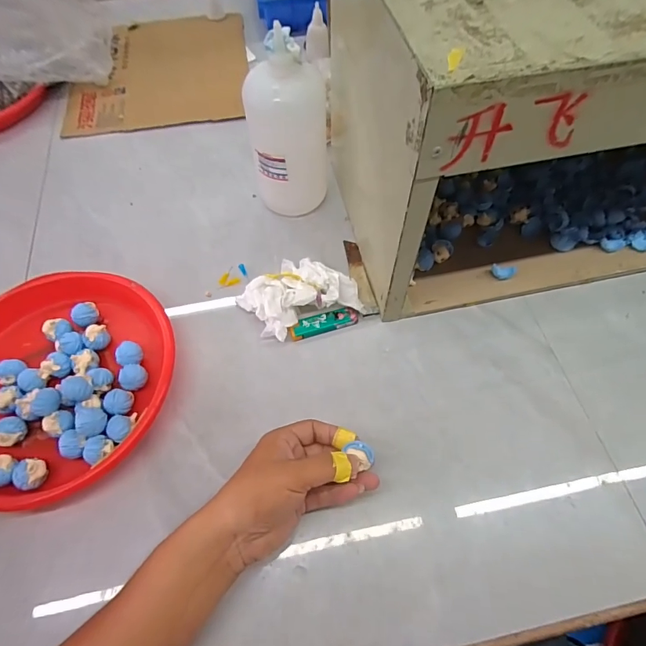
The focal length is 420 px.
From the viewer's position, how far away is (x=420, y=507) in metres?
0.395

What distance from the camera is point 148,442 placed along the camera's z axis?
0.428 metres

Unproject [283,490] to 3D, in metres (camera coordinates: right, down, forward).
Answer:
(-0.030, 0.129, 0.325)

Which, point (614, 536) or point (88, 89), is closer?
point (614, 536)

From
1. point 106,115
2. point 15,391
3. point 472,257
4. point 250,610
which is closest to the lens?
point 250,610

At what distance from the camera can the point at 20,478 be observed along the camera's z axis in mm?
387

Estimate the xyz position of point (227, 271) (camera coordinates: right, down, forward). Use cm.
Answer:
(-12.1, -6.5, 53.2)

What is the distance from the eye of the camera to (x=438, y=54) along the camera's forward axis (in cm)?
26.9

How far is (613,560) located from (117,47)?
1042 millimetres

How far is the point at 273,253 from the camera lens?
1.797 feet

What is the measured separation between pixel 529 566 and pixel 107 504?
1.266ft

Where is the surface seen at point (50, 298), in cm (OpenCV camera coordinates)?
(-31.2, -2.8, 48.2)

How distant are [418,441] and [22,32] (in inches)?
33.15

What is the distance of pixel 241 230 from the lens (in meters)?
0.568

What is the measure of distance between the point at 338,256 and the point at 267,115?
18.2 centimetres

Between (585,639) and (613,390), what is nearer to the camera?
(613,390)

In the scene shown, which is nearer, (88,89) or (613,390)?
(613,390)

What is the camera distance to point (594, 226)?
52.3 centimetres

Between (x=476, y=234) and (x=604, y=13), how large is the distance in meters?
0.264

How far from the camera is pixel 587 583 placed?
363 mm

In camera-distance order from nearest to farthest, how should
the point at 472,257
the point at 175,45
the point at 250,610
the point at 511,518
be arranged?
1. the point at 250,610
2. the point at 511,518
3. the point at 472,257
4. the point at 175,45

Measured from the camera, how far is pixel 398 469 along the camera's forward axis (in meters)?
0.415

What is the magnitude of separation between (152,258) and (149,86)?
0.406 meters
